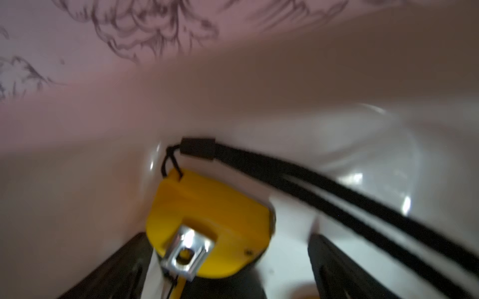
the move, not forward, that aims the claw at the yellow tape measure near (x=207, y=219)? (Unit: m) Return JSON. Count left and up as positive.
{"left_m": 0.011, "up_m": 0.029}
